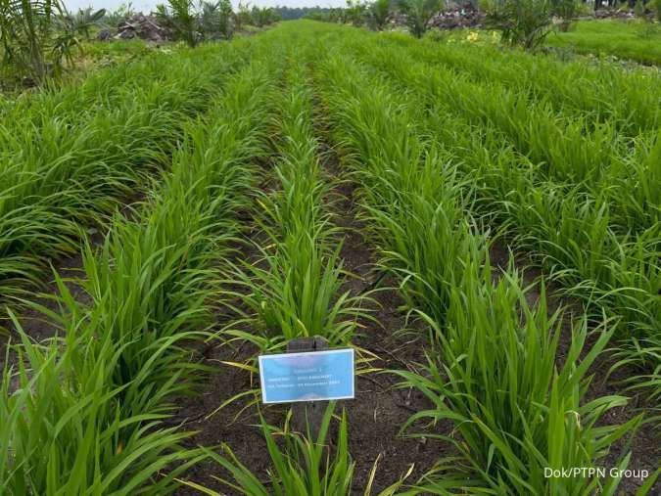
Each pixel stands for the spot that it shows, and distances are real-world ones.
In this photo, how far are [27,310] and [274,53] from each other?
873 centimetres

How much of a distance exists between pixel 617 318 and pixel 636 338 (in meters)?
0.10

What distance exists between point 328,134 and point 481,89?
1.39 meters

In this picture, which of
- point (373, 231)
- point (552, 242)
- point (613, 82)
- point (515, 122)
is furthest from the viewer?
point (613, 82)

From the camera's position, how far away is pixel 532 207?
7.70ft

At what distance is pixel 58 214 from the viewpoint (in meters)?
2.52

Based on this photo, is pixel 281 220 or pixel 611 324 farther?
pixel 281 220

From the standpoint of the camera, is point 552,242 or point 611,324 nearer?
point 611,324

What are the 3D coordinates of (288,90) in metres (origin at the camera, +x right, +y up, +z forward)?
(-0.50, 1.85, 5.81)

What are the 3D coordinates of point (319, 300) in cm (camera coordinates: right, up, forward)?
(-3, -17, 158)

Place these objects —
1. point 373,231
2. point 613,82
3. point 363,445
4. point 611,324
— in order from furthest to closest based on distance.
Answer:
point 613,82 → point 373,231 → point 611,324 → point 363,445

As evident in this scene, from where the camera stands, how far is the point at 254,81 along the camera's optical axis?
537 centimetres

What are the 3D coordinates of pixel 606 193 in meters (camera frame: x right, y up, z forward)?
(1.37, 0.27, 2.45)

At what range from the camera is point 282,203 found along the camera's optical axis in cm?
250

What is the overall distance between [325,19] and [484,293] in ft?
217

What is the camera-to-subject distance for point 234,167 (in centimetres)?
291

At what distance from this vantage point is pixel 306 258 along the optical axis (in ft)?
5.89

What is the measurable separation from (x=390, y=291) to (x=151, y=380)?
1.11 m

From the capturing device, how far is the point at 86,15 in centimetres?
654

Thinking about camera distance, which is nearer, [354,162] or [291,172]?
[291,172]

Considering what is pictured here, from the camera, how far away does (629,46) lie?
11.6 meters

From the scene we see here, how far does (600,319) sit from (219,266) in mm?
1684

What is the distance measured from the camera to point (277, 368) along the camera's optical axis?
117 centimetres
